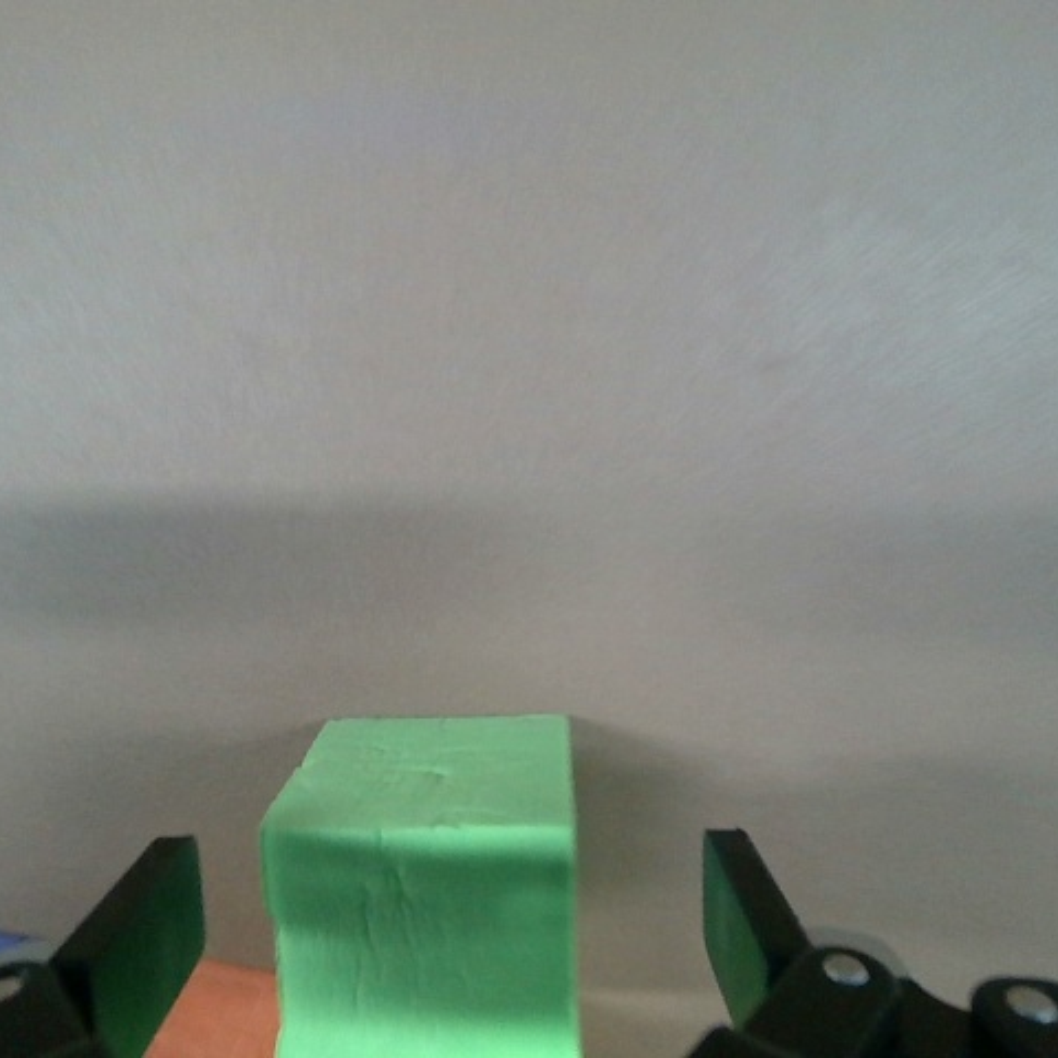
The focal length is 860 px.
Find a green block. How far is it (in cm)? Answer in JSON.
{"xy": [415, 836], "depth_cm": 14.6}
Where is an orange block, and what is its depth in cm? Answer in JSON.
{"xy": [225, 1015], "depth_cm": 20.7}
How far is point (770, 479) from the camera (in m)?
0.20
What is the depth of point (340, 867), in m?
0.15
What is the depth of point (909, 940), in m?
0.21
